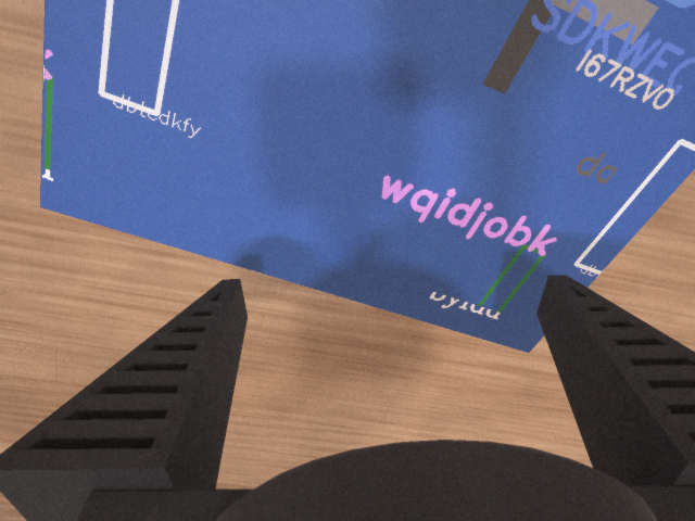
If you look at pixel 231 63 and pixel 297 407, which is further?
pixel 297 407

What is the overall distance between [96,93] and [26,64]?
0.120 m

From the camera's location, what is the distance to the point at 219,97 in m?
0.119

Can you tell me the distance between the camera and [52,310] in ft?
0.932

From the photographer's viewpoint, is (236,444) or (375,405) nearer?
(375,405)

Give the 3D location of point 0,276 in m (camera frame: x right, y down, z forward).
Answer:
(-0.198, 0.009, 0.268)

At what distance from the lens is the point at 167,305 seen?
0.283 metres

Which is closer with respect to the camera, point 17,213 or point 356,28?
point 356,28

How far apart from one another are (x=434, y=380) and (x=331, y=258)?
20.7 centimetres

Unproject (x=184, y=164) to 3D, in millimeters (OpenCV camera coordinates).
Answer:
(-45, -27, 129)

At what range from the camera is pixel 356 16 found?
0.356ft

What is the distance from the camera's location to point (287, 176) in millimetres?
132

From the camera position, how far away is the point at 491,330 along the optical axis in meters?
0.168

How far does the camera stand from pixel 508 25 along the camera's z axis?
11.0 cm

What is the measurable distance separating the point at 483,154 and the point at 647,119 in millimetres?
43

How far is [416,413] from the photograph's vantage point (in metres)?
0.347

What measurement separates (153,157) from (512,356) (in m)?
0.263

